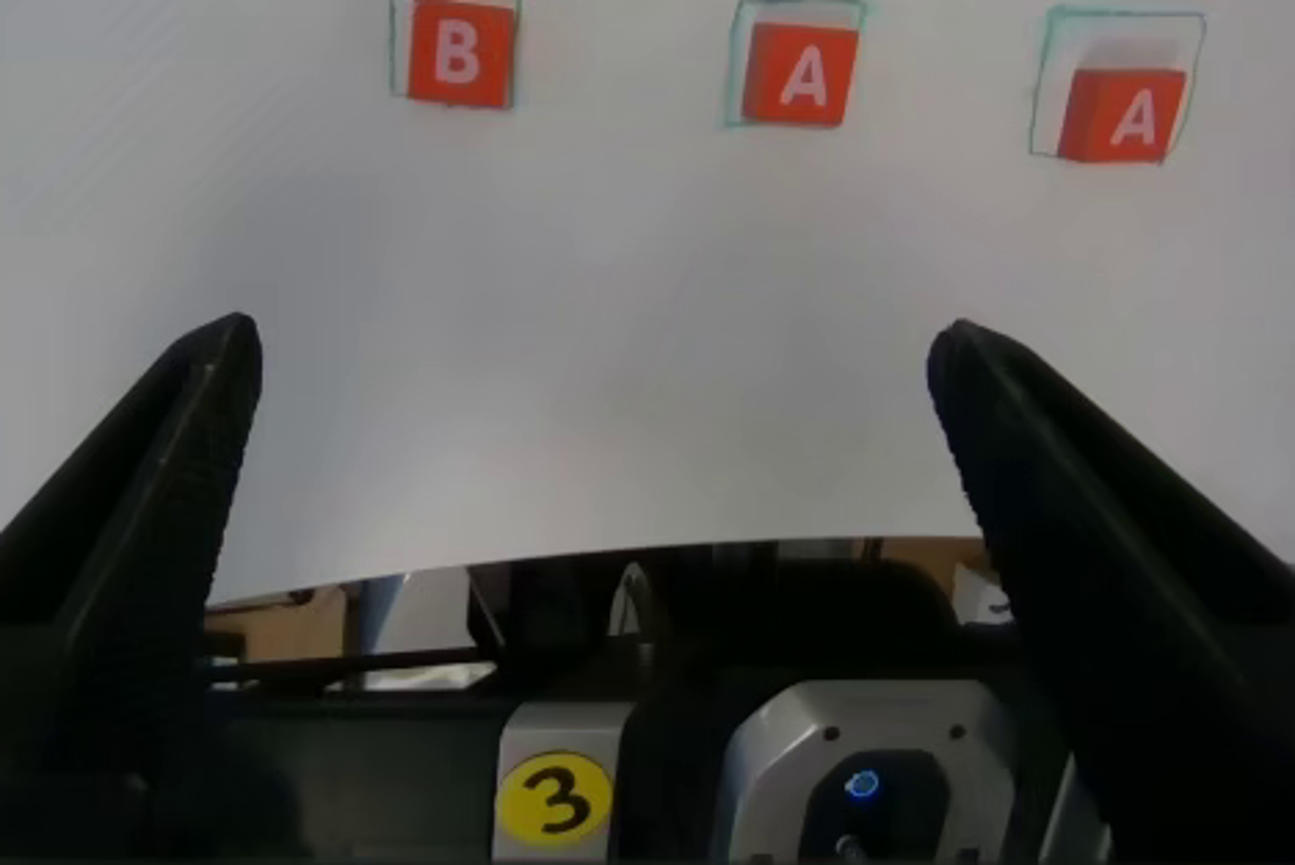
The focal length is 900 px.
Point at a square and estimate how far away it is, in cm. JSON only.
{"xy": [1108, 45], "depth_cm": 29.9}
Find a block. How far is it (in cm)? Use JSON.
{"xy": [1122, 114], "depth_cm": 29.3}
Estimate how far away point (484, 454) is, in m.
0.338
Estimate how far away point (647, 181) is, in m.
0.303
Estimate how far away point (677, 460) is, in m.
0.348
